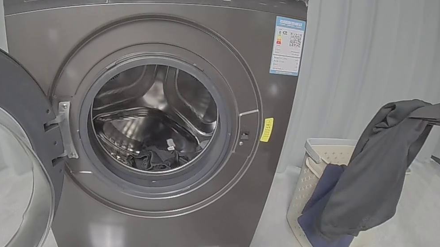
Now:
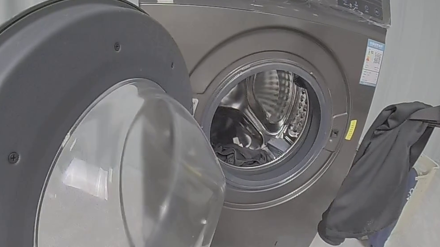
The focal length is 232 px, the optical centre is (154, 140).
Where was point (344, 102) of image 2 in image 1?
[252, 97]
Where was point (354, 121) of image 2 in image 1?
[270, 119]
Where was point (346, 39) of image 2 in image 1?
[241, 20]
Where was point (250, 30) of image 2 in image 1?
[110, 25]
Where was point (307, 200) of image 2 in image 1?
[224, 209]
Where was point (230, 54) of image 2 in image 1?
[95, 53]
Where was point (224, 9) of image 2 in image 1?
[78, 7]
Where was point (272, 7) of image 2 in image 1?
out of view
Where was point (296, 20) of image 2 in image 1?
[165, 5]
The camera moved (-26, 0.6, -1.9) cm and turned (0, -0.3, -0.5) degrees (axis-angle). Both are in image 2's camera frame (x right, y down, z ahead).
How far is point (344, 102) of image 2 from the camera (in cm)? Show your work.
Same point in image 1: (252, 97)
Lens distortion: too large to triangulate
Estimated depth ≈ 46.1 cm
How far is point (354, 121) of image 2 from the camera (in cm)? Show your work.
Same point in image 1: (270, 119)
Lens distortion: too large to triangulate
Estimated depth ≈ 47.3 cm
